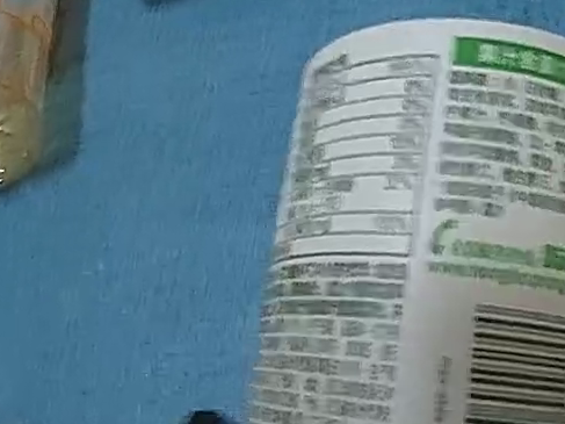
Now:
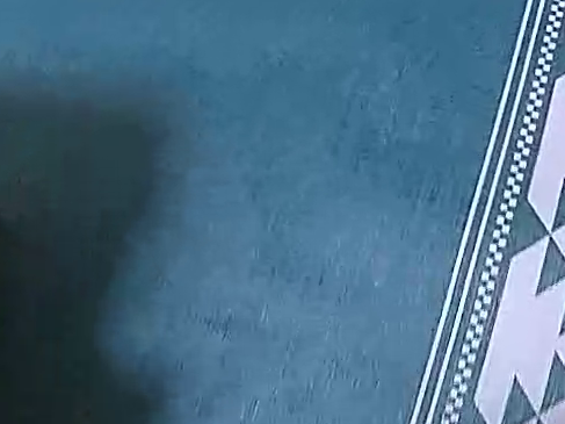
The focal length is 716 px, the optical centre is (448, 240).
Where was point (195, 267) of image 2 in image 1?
out of view
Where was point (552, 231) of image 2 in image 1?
out of view
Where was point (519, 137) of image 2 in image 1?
out of view
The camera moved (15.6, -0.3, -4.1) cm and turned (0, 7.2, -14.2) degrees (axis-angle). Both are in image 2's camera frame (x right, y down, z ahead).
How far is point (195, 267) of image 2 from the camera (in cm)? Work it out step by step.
Match in image 1: out of view, so can't triangulate
Estimated depth ≈ 18.0 cm
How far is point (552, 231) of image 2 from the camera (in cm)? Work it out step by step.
Match in image 1: out of view, so can't triangulate
Estimated depth ≈ 17.0 cm
